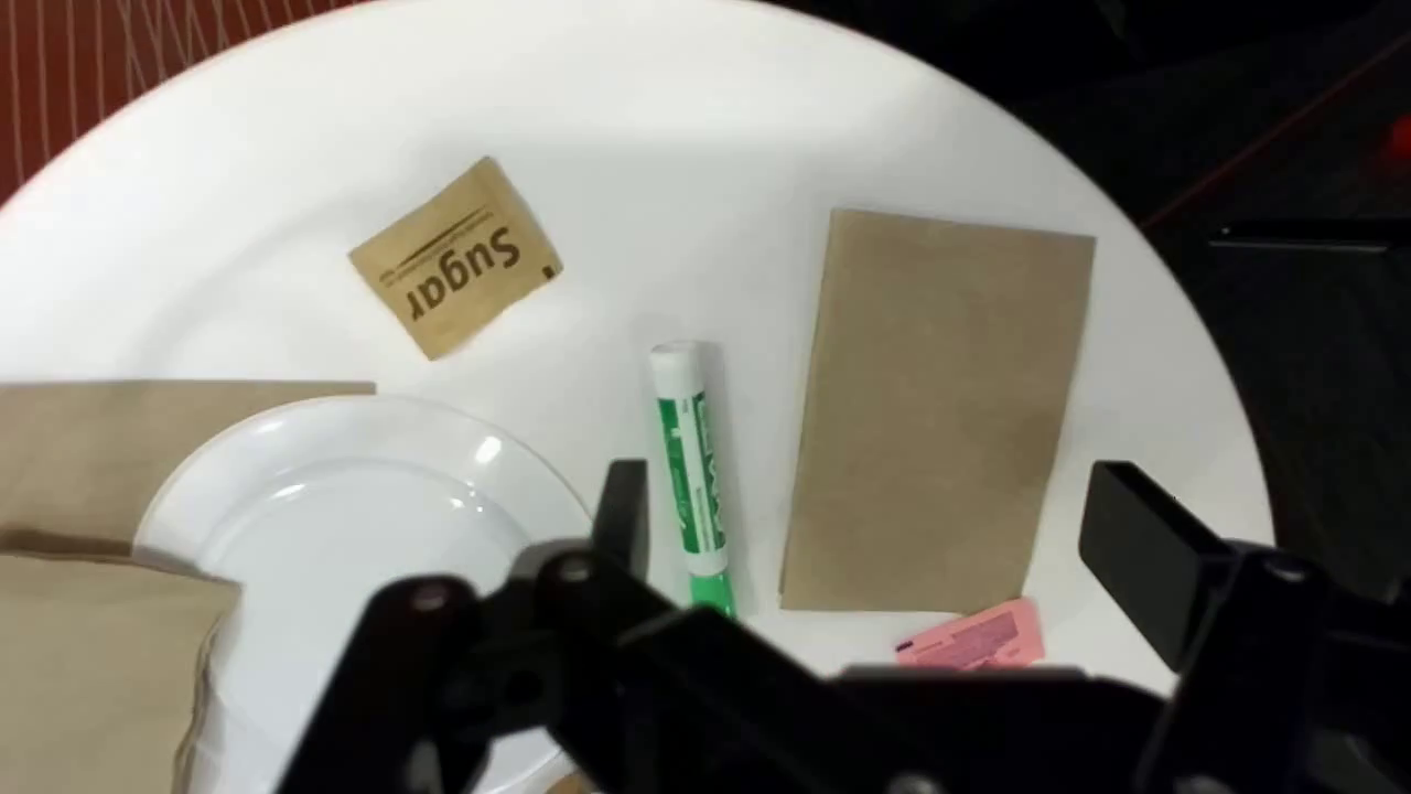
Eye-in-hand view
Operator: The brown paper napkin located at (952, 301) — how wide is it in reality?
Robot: 4.2 in
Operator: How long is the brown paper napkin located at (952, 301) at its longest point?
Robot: 6.4 in
